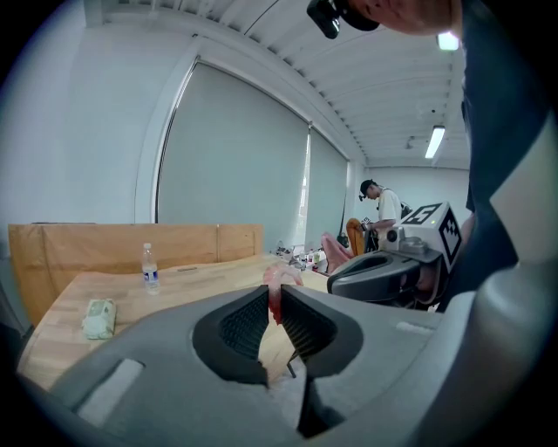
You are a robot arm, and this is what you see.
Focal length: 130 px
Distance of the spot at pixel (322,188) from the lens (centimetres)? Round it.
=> ~234 cm.
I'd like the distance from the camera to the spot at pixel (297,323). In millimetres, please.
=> ~80 mm.
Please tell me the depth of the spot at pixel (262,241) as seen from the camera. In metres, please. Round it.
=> ~1.22 m.
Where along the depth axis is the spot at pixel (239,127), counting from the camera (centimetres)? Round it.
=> ~117 cm.
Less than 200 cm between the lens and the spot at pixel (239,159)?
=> Yes.
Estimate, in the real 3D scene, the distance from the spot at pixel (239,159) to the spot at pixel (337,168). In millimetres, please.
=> ~2394 mm.
